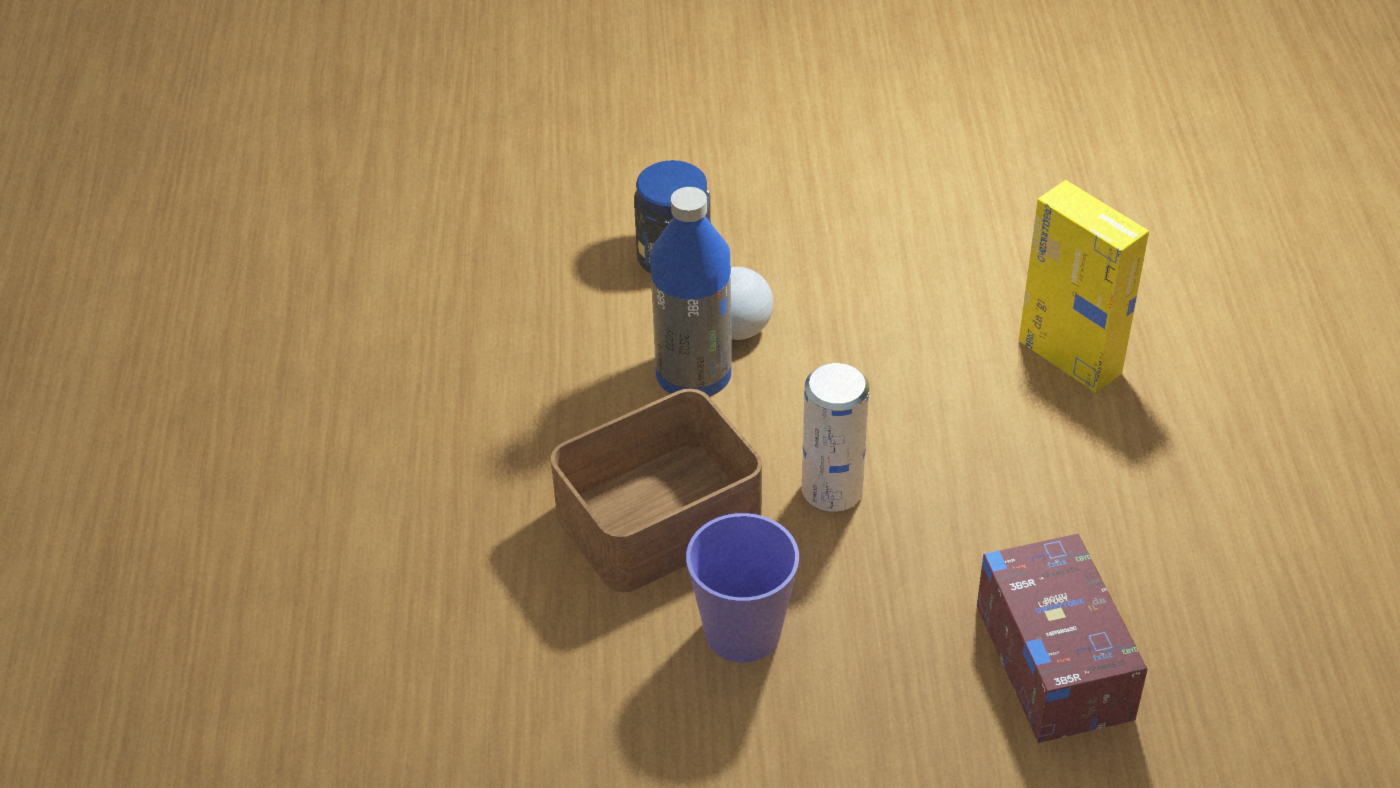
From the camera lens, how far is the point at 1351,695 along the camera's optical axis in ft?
5.17

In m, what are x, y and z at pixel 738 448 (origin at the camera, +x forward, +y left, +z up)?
(1.693, -0.032, -0.046)

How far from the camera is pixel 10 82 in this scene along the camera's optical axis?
215.7cm

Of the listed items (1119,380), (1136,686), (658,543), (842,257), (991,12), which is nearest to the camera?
(1136,686)

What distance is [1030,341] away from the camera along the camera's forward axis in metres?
1.84

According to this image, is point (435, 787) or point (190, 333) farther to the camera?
point (190, 333)

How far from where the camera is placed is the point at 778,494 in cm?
173.0

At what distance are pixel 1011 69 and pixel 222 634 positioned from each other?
1033 millimetres

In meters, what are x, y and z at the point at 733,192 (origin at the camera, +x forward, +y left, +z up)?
(2.010, -0.033, 0.201)

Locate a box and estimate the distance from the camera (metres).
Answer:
[1082, 285], 1.745 metres

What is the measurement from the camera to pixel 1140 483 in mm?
1732

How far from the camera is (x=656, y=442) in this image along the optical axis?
5.719ft

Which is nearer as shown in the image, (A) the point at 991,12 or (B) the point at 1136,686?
(B) the point at 1136,686

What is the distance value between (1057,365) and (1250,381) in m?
0.17

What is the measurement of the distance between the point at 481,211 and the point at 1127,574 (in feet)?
2.42

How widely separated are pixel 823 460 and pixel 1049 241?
0.943ft

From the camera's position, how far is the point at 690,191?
169.3cm

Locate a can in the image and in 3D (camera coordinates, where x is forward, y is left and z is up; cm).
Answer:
(834, 437), at (164.3, -11.0, -3.6)

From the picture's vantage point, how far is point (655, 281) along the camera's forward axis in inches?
68.18
